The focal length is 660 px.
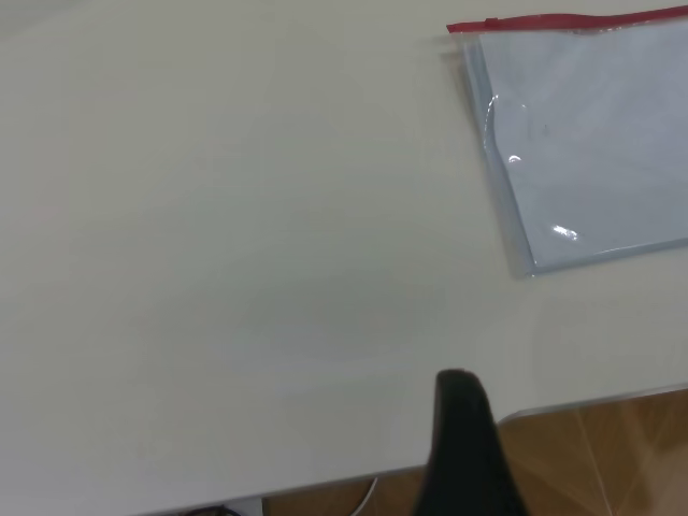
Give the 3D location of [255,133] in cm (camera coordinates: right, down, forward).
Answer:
(-8.3, -11.5, 57.1)

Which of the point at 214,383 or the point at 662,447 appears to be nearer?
the point at 214,383

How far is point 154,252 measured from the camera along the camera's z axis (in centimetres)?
52.9

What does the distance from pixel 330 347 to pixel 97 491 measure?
0.187 metres

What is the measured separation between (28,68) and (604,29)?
0.521 meters

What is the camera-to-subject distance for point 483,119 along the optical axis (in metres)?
0.561

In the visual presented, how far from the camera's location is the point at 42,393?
48.5 centimetres

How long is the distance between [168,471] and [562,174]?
1.233 ft

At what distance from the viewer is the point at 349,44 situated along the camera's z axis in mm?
606

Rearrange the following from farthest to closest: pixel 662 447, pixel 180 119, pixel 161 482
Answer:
pixel 662 447 > pixel 180 119 > pixel 161 482

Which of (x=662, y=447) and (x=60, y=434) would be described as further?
(x=662, y=447)

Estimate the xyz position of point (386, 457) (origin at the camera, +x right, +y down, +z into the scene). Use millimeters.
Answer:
(24, 133, 457)

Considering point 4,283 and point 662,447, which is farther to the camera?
point 662,447

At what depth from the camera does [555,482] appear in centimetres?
116.3

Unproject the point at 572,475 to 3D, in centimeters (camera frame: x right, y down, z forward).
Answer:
(38.7, 36.9, 116.5)

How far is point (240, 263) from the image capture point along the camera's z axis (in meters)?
0.521

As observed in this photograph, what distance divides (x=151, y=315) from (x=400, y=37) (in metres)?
0.333

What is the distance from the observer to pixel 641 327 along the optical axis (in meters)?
0.488

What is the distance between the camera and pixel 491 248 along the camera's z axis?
1.699ft

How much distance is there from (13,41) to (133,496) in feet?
1.445

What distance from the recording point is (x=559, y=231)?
1.701 ft

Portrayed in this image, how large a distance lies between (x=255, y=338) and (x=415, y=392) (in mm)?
126

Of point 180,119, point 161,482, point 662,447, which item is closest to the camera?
point 161,482
